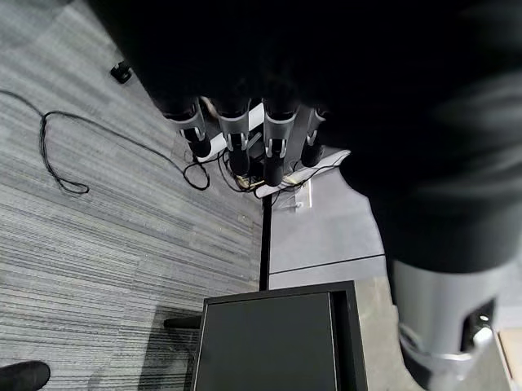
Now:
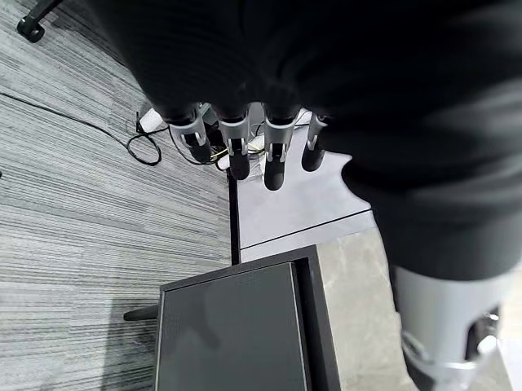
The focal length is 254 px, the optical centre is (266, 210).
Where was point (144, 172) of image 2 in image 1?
[194, 195]
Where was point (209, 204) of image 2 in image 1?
[244, 228]
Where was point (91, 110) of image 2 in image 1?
[159, 141]
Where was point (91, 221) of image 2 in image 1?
[148, 234]
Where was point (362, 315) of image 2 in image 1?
[392, 347]
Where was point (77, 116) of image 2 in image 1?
[149, 144]
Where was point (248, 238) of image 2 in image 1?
[278, 264]
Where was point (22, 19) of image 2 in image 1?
[117, 64]
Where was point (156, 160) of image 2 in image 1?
[205, 185]
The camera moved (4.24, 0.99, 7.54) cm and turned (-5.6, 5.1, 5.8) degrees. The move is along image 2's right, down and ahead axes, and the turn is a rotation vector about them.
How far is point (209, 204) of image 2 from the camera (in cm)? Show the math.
Same point in image 1: (244, 228)
Lens distortion: small
With the camera's turn undone = (244, 228) rotated by (5.6, -5.1, -5.8) degrees = (222, 207)
Disparity in x = 222 - 209 = 13 px
Pixels from centre = 222 - 266 = -44 px
Depth = (focal length * move right - pixels from centre * move ahead) / disparity = (254 * 4.24 - (-44) * 7.54) / 13 = (1076.96 - (-331.76)) / 13 = 1408.72 / 13 = 108.4 cm
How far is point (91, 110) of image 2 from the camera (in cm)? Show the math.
Same point in image 1: (159, 141)
Lens distortion: small
With the camera's turn undone = (159, 141) rotated by (5.6, -5.1, -5.8) degrees = (119, 123)
Disparity in x = 119 - 91 = 28 px
Pixels from centre = 119 - 266 = -147 px
Depth = (focal length * move right - pixels from centre * move ahead) / disparity = (254 * 4.24 - (-147) * 7.54) / 28 = (1076.96 - (-1108.38)) / 28 = 2185.34 / 28 = 78.0 cm
